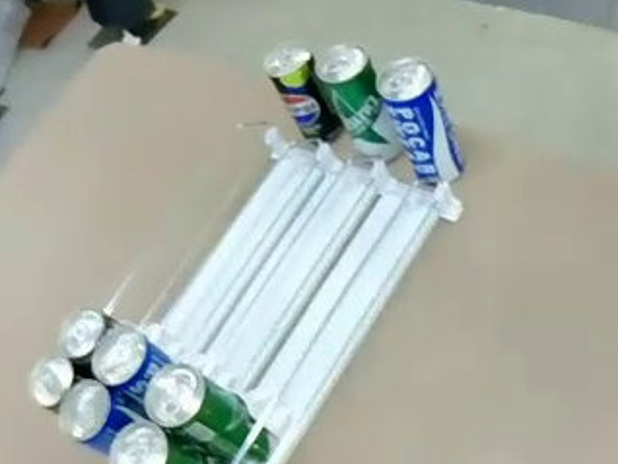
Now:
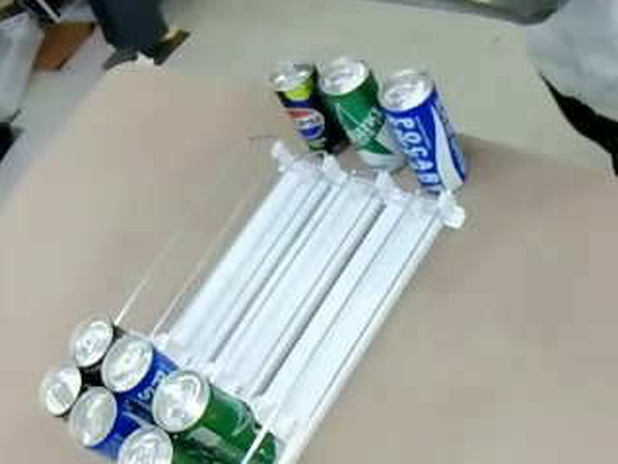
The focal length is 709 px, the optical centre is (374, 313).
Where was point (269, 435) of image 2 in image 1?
[263, 430]
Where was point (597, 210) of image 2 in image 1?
[597, 206]
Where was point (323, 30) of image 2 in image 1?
[311, 9]
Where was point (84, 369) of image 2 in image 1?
[75, 360]
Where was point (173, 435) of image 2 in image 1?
[167, 430]
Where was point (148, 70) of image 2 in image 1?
[136, 51]
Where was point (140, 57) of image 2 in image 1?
[127, 36]
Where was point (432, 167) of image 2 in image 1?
[429, 159]
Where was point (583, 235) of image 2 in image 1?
[583, 231]
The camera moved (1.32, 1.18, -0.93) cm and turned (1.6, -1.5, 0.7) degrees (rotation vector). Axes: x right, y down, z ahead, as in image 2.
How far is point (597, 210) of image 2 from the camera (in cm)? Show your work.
Same point in image 1: (597, 206)
Lens distortion: too large to triangulate
Depth ≈ 64.0 cm
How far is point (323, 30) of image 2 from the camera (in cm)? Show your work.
Same point in image 1: (311, 9)
Lens distortion: too large to triangulate
Depth ≈ 234.1 cm
